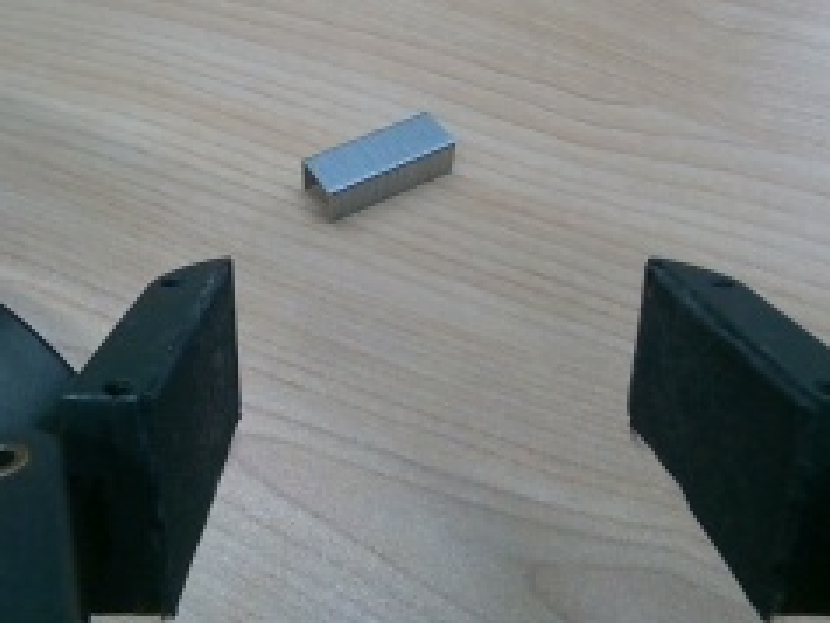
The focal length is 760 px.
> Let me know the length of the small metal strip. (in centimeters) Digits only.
3.7
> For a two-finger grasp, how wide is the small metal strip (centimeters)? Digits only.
1.5
